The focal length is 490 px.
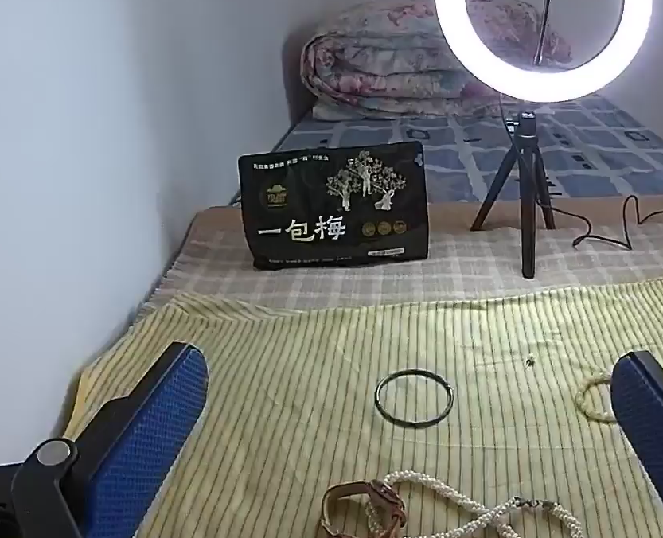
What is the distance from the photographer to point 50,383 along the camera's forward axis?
420 mm

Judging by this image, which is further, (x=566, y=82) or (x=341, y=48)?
(x=341, y=48)

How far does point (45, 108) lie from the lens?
403 millimetres

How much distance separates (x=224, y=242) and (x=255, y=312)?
19.5 cm

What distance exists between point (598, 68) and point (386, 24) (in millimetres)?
804

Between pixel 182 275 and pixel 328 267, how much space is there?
0.650 ft

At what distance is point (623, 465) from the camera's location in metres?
0.320

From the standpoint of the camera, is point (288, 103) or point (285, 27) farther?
point (288, 103)

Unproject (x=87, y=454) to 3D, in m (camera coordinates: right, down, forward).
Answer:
(-0.045, 0.034, 0.077)

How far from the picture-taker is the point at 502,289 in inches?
21.74

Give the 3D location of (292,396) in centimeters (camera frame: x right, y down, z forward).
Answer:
(-3.8, 11.8, 44.2)

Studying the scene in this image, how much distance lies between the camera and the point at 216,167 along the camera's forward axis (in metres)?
0.844

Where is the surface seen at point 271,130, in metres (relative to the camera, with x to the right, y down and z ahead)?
(-0.153, -0.333, 1.163)

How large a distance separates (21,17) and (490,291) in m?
0.578

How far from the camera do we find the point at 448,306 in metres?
0.534

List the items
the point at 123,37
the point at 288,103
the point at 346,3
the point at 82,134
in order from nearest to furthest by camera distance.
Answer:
the point at 82,134, the point at 123,37, the point at 288,103, the point at 346,3

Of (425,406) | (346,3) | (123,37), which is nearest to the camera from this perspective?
(425,406)

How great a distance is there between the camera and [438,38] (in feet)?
3.755

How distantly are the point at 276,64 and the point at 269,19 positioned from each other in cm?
13.0

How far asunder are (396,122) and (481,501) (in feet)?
3.536

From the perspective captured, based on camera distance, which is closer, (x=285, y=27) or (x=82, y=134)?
(x=82, y=134)

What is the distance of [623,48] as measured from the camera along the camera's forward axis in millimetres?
455

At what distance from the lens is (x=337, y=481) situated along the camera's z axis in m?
0.363
